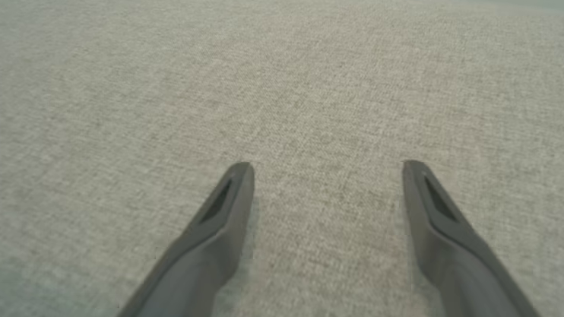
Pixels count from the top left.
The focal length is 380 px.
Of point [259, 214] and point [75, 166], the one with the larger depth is point [75, 166].
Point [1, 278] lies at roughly 0.11m from the camera.
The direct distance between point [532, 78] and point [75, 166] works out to 0.18m.
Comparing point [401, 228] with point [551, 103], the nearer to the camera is point [401, 228].
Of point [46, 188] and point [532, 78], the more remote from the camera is point [532, 78].
